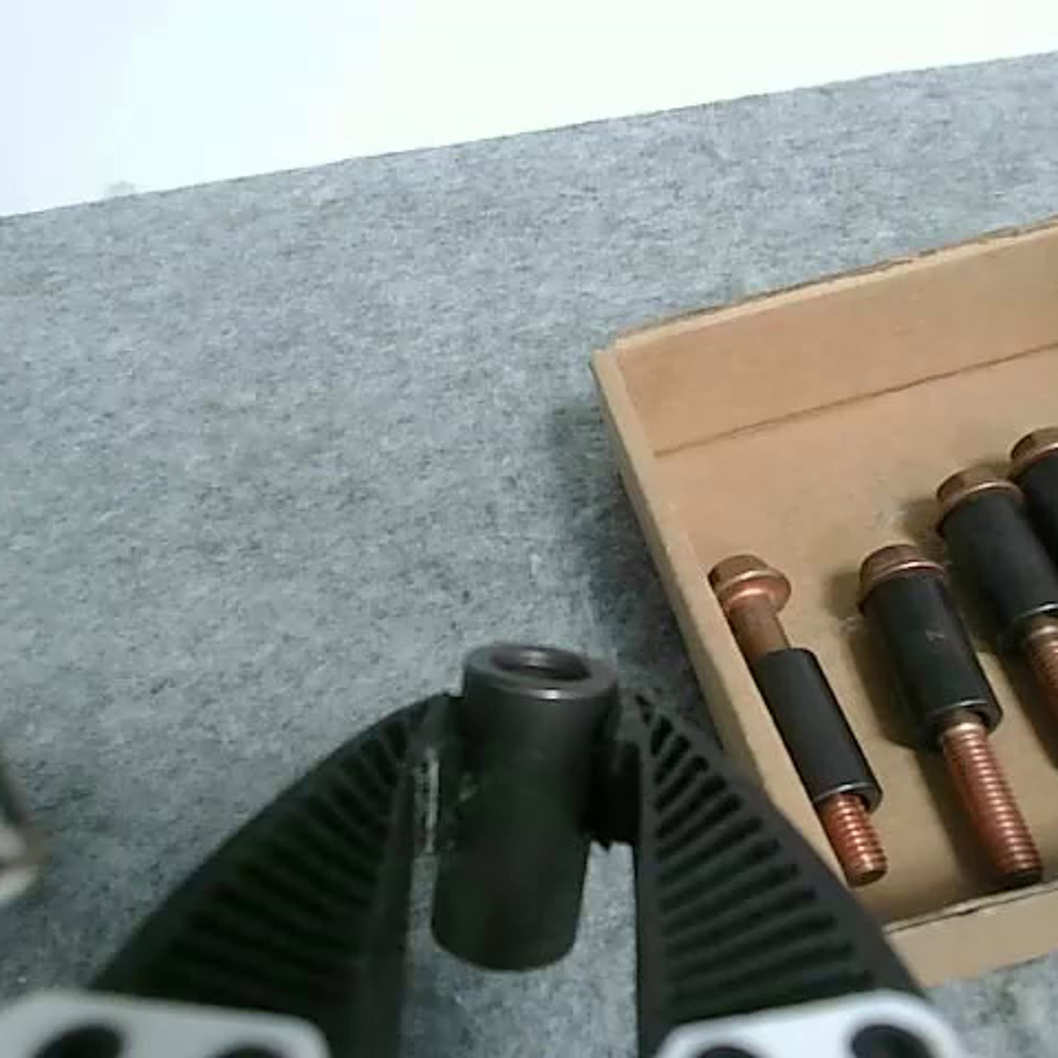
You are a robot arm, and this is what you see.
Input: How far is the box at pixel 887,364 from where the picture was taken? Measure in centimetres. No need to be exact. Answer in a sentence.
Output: The box at pixel 887,364 appears at a camera distance of 27 cm.
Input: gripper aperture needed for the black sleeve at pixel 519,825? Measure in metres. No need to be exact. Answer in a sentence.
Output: From the image, the width of the black sleeve at pixel 519,825 is estimated at 0.02 m.
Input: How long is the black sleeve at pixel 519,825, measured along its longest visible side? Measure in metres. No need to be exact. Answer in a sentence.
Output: The length of the black sleeve at pixel 519,825 is about 0.04 m.
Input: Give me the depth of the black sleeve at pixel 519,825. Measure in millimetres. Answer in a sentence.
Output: Measured from the camera, the black sleeve at pixel 519,825 is 119 mm away.
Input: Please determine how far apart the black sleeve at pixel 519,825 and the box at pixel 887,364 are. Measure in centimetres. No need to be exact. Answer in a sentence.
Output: Between the black sleeve at pixel 519,825 and the box at pixel 887,364, the distance is 19 cm.
